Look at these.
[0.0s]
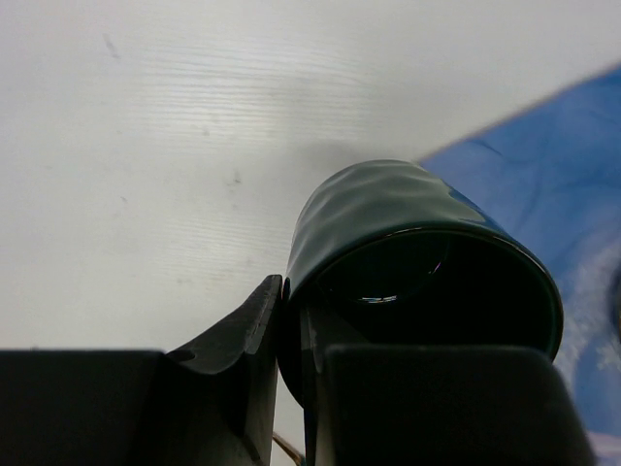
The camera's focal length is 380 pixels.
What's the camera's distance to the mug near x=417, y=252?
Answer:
Approximately 0.188 meters.
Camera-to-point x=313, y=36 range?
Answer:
Approximately 0.276 meters.
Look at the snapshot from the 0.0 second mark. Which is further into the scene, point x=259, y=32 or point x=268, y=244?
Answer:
Point x=268, y=244.
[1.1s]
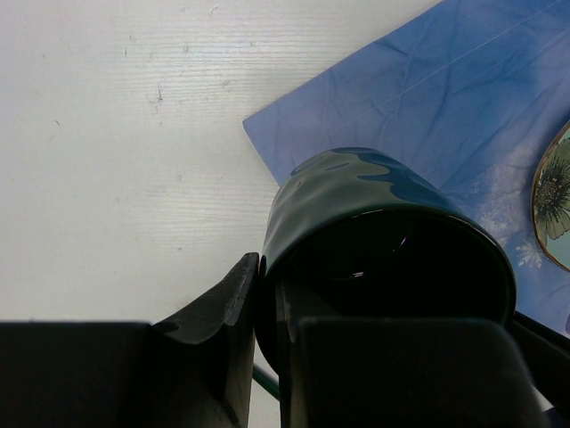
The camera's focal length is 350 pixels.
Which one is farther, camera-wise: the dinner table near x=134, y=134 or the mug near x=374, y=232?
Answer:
The dinner table.
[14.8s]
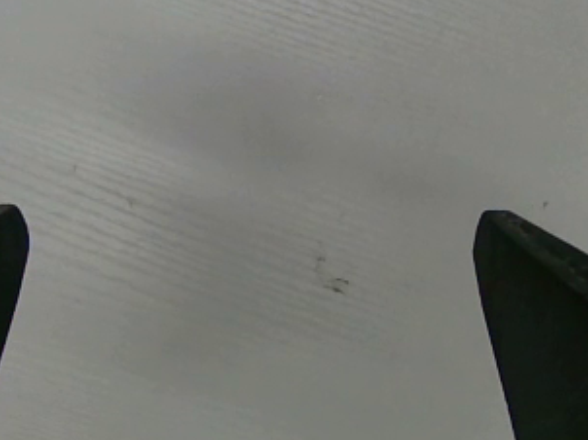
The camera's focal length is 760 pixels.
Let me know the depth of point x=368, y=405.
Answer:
Approximately 0.310 meters.
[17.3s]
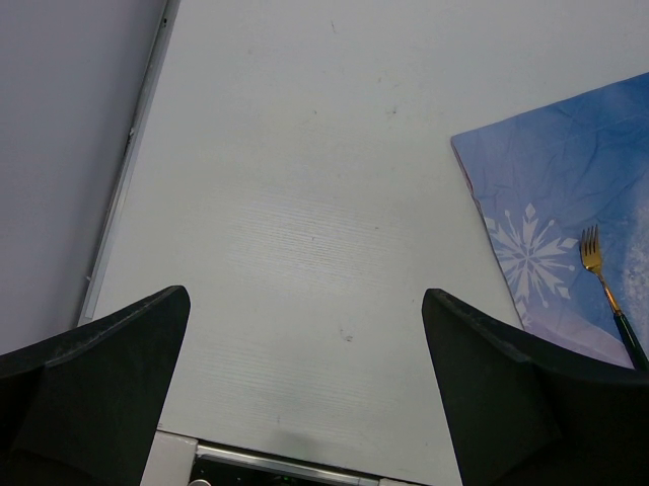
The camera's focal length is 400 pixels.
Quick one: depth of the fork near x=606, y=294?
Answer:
Approximately 0.453 meters.
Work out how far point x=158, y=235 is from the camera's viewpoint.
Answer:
Approximately 0.454 meters.
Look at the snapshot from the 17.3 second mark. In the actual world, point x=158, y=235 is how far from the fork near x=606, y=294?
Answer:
Approximately 0.521 meters.
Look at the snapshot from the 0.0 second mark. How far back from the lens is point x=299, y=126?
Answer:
Approximately 0.296 meters.
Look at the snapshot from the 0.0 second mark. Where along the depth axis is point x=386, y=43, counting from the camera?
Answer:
Approximately 0.279 meters.
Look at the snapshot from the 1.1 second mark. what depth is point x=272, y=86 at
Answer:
Approximately 0.298 meters.
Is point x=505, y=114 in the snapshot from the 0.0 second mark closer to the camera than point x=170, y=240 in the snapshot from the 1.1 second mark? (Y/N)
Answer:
Y.
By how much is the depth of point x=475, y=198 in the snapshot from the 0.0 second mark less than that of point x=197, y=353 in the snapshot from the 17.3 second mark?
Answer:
0.122 meters.
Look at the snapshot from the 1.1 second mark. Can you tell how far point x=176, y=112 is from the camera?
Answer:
Approximately 0.304 meters.
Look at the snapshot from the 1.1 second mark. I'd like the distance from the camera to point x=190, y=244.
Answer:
Approximately 0.350 meters.
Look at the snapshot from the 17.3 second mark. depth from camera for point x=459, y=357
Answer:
Approximately 0.111 meters.
